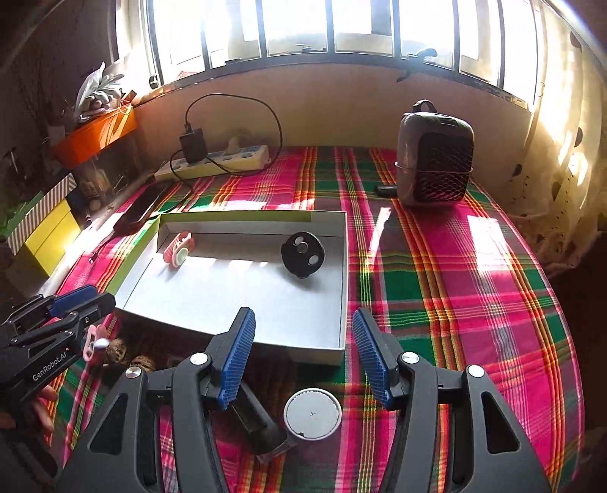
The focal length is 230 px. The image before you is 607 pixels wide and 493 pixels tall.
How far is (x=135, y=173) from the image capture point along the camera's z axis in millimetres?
494

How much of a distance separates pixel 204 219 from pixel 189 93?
1.296 ft

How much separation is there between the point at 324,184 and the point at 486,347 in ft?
1.031

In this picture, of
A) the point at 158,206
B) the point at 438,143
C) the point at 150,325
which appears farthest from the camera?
the point at 158,206

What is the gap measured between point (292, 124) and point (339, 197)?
0.255 meters

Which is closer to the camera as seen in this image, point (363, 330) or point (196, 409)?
point (196, 409)

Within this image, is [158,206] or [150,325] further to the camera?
[158,206]

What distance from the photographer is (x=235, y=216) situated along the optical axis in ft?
0.845

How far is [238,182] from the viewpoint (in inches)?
15.07

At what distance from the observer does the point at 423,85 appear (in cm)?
33.9

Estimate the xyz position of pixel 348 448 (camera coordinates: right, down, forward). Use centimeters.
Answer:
(3.2, 13.2, 11.6)

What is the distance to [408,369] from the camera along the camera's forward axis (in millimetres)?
68

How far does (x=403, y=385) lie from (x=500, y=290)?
0.739ft

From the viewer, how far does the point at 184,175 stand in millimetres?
421

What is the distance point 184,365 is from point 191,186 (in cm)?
41.3

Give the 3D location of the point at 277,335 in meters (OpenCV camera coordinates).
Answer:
(-0.020, 0.067, 0.185)

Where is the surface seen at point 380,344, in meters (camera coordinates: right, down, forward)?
(0.031, 0.035, 0.083)

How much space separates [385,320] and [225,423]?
0.509ft

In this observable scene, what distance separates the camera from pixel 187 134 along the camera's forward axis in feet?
1.257

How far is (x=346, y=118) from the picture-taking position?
433 mm

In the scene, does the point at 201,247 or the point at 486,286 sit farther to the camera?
the point at 201,247

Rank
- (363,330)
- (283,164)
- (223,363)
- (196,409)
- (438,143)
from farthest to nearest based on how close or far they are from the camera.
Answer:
(283,164) → (438,143) → (363,330) → (223,363) → (196,409)

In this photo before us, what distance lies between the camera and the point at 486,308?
17.7 cm
